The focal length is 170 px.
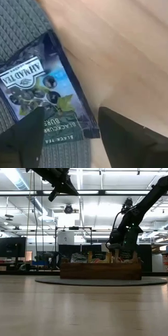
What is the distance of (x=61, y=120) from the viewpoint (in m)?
0.112

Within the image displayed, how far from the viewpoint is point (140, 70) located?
101 mm

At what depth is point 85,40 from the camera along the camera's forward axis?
10.2cm

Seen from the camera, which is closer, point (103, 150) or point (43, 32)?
point (43, 32)

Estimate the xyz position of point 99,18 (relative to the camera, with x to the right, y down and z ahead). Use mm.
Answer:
(9, -37, 96)

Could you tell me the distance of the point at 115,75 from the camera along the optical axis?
10.5 centimetres

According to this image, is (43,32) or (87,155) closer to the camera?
(43,32)

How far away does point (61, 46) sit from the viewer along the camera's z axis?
100mm

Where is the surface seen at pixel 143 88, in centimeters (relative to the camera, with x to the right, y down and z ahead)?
(3.4, 0.2, 10.4)

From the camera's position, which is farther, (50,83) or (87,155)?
(87,155)

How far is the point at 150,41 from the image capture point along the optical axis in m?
0.095

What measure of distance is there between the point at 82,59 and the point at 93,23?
22mm

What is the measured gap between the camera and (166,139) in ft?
0.234

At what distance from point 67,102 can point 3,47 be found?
5.8cm

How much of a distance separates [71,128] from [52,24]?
2.73 inches

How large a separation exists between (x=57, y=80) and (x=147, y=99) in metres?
0.054

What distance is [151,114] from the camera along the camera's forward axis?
0.108m

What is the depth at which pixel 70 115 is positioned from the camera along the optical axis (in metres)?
0.110

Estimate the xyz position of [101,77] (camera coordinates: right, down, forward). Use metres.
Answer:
(0.010, -0.004, 0.107)

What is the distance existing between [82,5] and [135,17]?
3.0 cm

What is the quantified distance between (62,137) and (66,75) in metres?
0.047
